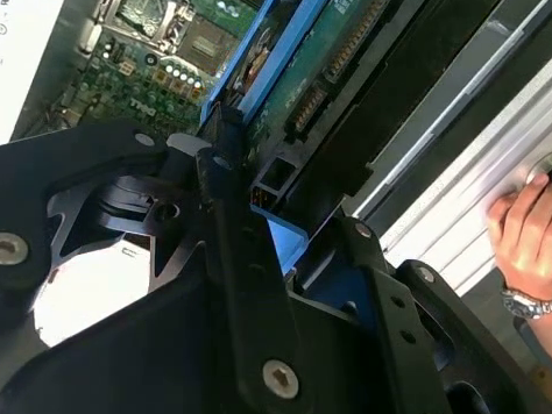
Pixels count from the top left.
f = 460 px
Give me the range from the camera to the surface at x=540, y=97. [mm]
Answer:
484 millimeters
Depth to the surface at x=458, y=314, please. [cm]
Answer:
11.5 centimeters
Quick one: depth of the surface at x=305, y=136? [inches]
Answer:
4.6 inches
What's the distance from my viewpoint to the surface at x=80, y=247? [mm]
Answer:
103 millimeters
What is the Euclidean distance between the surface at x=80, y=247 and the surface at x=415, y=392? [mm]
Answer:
74 millimeters
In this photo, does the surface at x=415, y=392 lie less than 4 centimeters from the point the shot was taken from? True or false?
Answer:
false
